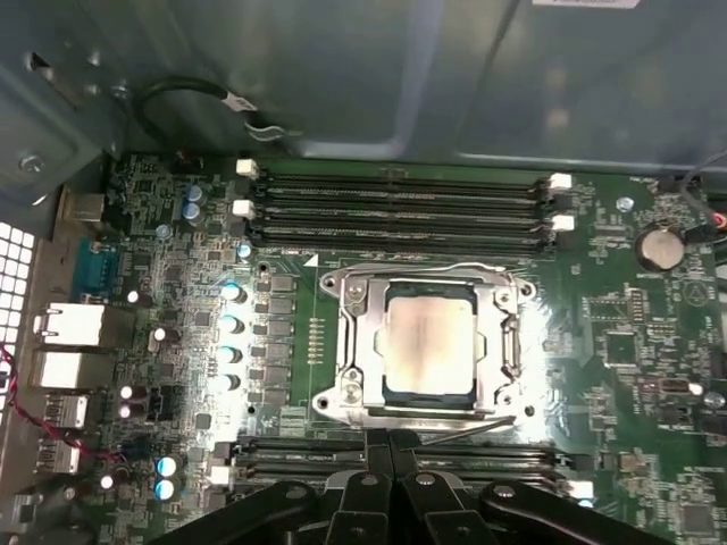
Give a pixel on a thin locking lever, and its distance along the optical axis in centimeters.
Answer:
(486, 427), 20.2 centimeters

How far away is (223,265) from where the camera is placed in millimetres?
216

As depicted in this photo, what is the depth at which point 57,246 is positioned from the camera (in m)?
0.190

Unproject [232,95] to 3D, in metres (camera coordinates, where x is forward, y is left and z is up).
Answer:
(0.182, 0.052, 0.074)

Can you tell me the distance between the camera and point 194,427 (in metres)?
0.201

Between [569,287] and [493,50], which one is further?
[569,287]

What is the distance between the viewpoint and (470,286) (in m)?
0.211

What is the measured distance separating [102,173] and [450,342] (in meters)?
0.188

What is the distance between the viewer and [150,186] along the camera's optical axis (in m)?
0.223

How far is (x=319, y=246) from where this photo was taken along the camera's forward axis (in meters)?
0.217

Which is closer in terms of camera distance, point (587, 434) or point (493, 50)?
point (493, 50)

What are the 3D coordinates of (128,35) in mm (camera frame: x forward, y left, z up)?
(150, 78, 81)

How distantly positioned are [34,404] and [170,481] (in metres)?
0.063

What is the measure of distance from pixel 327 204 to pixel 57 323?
12.6 centimetres

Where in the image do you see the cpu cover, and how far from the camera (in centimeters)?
(360, 341), 20.5 centimeters

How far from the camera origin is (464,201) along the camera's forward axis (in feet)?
0.730

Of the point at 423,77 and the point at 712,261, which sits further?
the point at 712,261

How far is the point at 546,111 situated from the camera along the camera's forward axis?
18.3 cm

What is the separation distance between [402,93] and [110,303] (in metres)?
0.162
